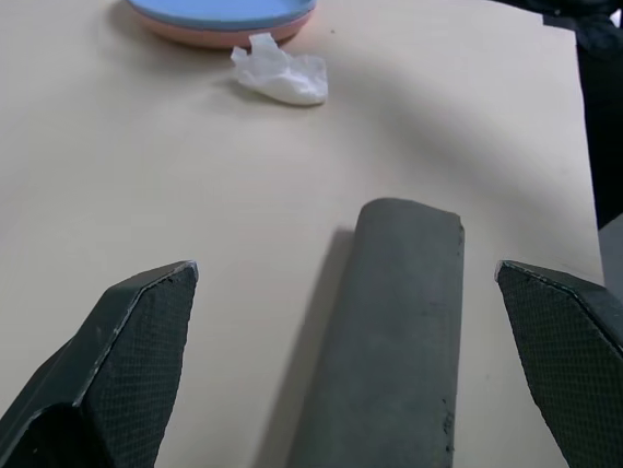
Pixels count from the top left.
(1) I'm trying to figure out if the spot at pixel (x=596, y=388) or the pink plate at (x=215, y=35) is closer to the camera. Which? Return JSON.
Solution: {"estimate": "spot at pixel (x=596, y=388)"}
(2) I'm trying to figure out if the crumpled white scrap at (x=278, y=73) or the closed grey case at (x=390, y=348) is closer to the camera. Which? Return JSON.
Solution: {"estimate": "closed grey case"}
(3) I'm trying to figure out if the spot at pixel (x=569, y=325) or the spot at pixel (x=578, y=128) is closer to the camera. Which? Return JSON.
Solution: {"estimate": "spot at pixel (x=569, y=325)"}
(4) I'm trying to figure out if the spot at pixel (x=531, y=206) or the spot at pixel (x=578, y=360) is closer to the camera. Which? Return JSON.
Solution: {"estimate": "spot at pixel (x=578, y=360)"}
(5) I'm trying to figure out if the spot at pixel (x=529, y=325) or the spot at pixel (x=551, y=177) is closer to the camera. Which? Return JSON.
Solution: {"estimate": "spot at pixel (x=529, y=325)"}
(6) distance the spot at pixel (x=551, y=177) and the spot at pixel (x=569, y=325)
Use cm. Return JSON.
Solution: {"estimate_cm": 28.4}
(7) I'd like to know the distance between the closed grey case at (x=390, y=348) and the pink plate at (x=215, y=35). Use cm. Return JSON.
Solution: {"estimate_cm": 32.2}
